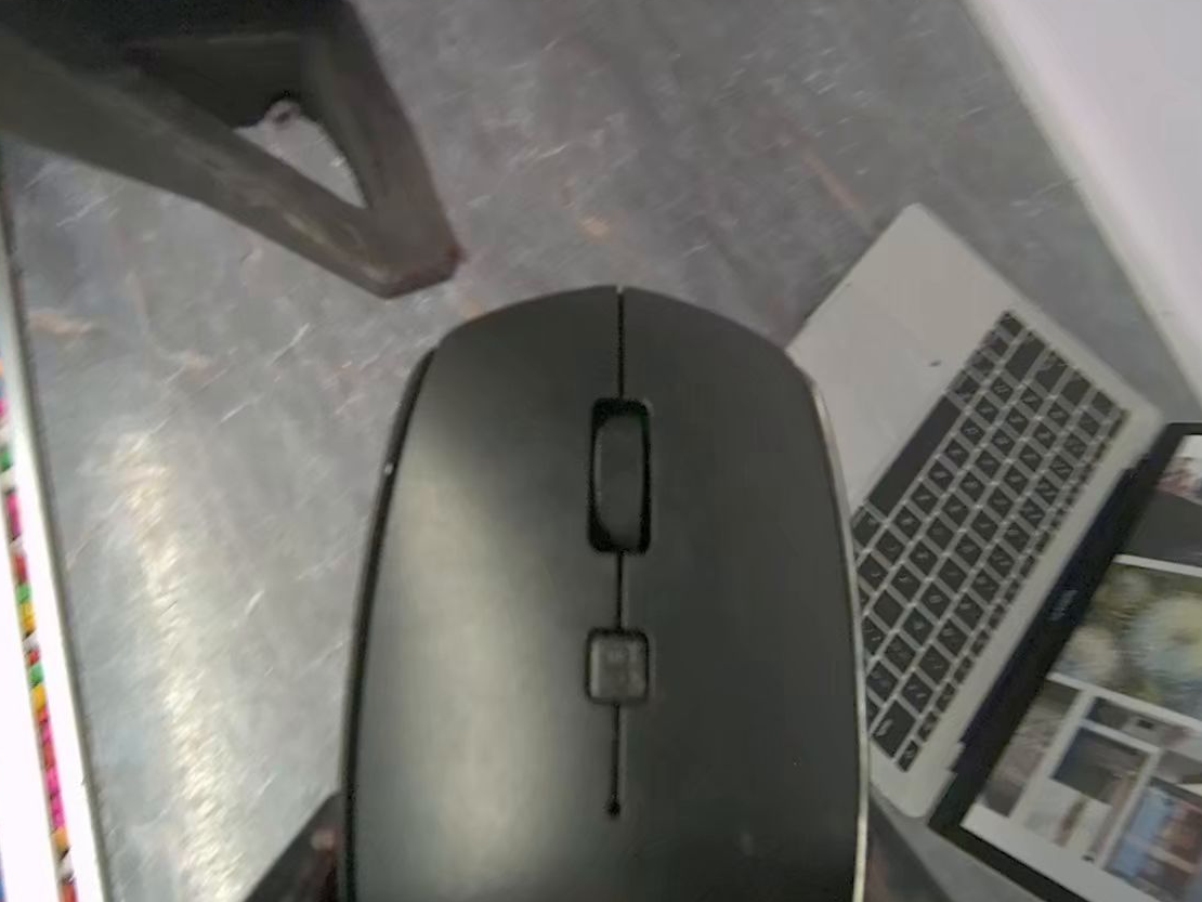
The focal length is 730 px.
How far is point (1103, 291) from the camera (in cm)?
51.4
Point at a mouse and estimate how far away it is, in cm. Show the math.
Location: (601, 861)
Opposite edges: (349, 690), (861, 690)
Span in the image = 861 − 349 = 512 px
Actual span ≈ 5.5 cm
Distance from the camera = focal length × actual span / span in the image = 730 × 5.5 / 512 = 7.8 cm
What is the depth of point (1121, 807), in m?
0.34
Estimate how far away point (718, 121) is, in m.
0.52
